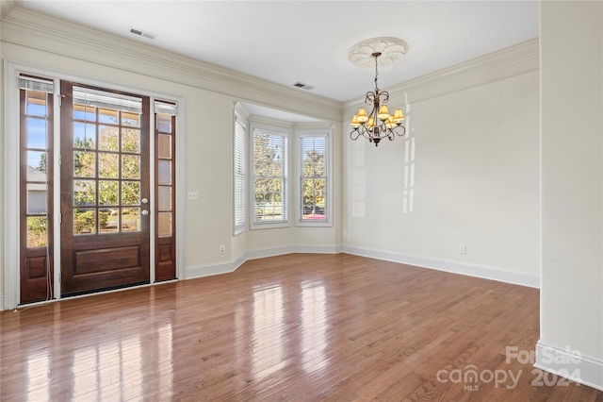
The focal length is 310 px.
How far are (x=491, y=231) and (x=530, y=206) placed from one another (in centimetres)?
61

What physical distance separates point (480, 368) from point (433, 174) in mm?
3519

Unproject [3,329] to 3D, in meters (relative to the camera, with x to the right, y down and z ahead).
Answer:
(-2.70, 1.16, 2.79)

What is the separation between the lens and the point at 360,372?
2.12m

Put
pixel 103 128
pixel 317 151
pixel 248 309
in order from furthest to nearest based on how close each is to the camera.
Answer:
1. pixel 317 151
2. pixel 103 128
3. pixel 248 309

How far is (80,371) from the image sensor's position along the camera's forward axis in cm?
213

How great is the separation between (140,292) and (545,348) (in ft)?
13.8

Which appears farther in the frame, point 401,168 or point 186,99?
point 401,168

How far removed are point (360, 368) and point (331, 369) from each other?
207 mm

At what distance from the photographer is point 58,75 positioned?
3.61m

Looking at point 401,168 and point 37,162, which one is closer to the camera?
point 37,162

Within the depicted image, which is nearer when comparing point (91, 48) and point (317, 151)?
point (91, 48)

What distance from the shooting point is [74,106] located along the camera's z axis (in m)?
3.73

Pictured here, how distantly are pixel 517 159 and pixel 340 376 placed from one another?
3884 millimetres

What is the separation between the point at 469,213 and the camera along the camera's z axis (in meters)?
4.73

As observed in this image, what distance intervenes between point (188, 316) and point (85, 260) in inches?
67.6

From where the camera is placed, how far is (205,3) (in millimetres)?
3225

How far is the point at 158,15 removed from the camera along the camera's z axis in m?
3.43

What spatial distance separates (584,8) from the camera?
197 cm

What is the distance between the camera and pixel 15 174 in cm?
335

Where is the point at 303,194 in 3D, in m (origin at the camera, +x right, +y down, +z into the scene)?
(0.05, -0.14, 6.82)

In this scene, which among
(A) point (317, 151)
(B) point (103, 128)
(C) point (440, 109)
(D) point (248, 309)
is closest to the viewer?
(D) point (248, 309)

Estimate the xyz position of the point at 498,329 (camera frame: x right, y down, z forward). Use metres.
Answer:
(1.79, 1.17, 2.80)
